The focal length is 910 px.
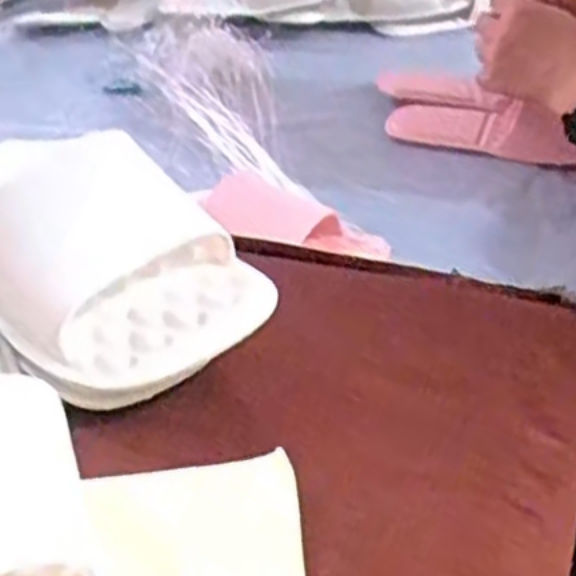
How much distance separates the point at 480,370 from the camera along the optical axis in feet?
1.339

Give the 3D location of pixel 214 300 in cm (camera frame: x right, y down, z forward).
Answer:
(-3.3, 0.6, 39.8)

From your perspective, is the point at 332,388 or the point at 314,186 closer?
the point at 332,388

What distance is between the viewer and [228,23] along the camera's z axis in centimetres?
103.7

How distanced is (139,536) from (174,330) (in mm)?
96

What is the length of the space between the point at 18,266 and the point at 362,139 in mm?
498

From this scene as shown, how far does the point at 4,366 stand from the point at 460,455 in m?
0.205

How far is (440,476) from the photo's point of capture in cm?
36.3

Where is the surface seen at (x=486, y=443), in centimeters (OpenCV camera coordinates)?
(8.3, 6.5, 37.8)

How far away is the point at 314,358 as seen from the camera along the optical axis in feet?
1.294

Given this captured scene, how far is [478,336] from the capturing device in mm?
426

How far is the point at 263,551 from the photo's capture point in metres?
0.317

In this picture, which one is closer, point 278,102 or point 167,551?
point 167,551

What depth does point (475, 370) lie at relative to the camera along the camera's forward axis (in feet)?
1.337

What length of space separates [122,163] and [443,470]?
0.212 m

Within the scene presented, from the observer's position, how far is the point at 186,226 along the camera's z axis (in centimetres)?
42.8

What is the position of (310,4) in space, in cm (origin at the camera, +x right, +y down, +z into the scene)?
(2.6, -33.3, 107.6)

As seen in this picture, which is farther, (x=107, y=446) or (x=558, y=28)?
(x=558, y=28)

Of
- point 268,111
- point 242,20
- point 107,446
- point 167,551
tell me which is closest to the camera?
point 167,551

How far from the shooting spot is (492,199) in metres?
0.743

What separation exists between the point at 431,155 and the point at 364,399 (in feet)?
1.514

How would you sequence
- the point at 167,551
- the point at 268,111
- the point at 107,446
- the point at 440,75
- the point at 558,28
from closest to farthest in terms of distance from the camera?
1. the point at 167,551
2. the point at 107,446
3. the point at 558,28
4. the point at 268,111
5. the point at 440,75

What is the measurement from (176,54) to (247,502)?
27.32 inches
